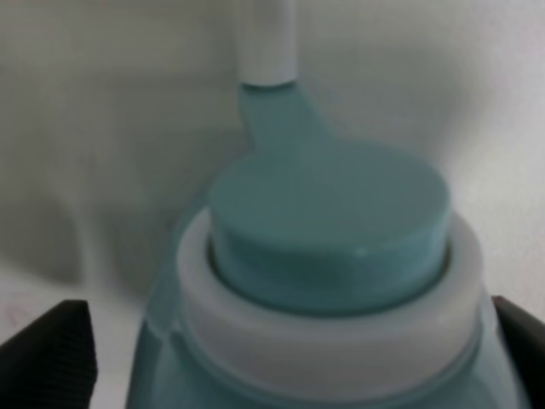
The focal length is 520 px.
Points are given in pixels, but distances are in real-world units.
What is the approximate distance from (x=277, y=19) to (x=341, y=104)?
21 millimetres

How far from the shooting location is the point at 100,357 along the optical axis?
0.142m

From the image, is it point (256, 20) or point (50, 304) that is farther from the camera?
point (50, 304)

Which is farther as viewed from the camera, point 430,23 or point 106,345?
point 106,345

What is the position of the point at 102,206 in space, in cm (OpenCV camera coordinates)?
(-3.9, 0.0, 11.8)

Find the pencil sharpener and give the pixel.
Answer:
(328, 256)

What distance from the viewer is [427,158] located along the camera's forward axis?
0.112 meters

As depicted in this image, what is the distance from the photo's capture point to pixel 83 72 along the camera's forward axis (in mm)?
103

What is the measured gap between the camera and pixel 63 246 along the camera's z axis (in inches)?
4.87

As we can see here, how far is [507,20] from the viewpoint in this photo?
0.098 meters

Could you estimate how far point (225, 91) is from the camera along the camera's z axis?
0.104 m

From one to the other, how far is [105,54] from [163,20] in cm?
1.4

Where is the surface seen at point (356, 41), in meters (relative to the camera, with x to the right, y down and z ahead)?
(0.016, -0.031, 0.100)

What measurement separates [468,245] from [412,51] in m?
0.050

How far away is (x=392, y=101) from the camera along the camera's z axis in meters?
0.106

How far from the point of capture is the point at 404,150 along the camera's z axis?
0.111m
